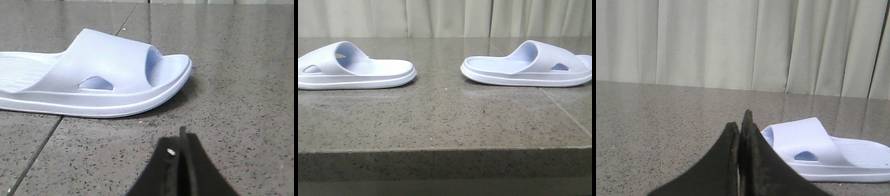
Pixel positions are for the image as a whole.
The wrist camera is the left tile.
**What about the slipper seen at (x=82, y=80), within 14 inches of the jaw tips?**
yes

